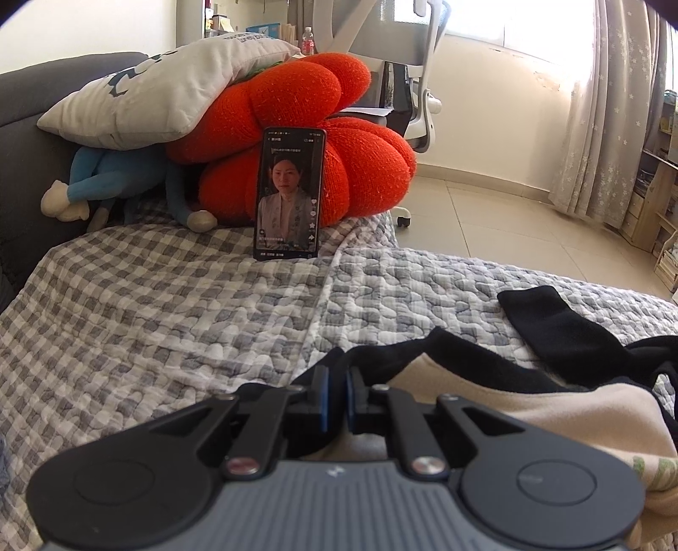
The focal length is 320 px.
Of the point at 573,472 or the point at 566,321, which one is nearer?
the point at 573,472

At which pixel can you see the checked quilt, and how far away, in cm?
[170,322], 27.3 cm

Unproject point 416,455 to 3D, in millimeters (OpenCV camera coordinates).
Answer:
(18, 34, 61)

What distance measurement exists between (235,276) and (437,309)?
0.214 metres

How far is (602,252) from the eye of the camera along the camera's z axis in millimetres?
1336

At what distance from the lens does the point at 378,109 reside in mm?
657

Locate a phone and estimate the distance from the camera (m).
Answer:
[290,193], 0.345 m

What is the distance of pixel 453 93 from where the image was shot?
1642mm

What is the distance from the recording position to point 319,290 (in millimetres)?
311

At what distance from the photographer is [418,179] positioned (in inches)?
75.14

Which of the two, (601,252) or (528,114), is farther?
(528,114)

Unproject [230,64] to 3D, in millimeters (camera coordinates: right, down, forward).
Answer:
(-152, -339, 349)

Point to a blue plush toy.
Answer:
(98,182)

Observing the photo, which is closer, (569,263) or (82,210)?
(82,210)

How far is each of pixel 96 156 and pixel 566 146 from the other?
2352 millimetres

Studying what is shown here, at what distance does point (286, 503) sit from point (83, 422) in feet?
0.803

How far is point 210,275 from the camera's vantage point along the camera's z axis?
33.9 centimetres

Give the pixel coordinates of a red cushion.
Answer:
(337,173)

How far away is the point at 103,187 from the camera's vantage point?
0.365 meters

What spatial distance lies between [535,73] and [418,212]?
1.422 m

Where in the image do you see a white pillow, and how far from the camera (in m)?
(161, 89), 0.296 m

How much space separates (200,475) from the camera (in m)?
0.051
